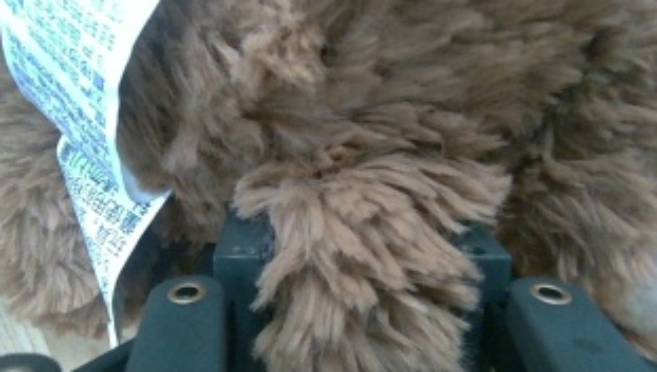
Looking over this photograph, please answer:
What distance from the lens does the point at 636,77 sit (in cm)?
9.1

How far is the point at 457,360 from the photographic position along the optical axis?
0.252 feet

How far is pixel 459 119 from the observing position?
0.09 metres

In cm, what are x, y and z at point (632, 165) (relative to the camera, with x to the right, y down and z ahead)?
(6.0, -0.4, 9.4)

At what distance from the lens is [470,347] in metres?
0.08

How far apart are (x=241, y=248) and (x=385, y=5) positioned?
4.7 centimetres

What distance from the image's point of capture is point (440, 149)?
89 mm

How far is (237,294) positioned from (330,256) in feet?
0.06

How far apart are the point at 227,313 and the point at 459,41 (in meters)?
0.06

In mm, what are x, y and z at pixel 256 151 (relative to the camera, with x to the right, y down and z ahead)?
(-14, -7, 87)

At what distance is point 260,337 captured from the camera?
7.6 centimetres

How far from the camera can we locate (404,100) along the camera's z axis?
0.282ft

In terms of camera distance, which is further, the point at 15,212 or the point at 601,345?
the point at 15,212

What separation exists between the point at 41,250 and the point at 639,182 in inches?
5.69

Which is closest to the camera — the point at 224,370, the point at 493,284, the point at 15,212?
the point at 224,370

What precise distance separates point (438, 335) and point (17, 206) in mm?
115

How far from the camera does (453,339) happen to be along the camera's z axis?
0.07m

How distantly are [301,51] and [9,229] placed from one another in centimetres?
10.0

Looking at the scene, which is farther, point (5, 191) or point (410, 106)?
point (5, 191)

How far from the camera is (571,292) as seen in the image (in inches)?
2.93

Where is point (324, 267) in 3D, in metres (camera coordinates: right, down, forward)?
(-0.001, 0.013, 0.074)

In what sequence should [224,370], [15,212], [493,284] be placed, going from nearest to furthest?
[224,370], [493,284], [15,212]
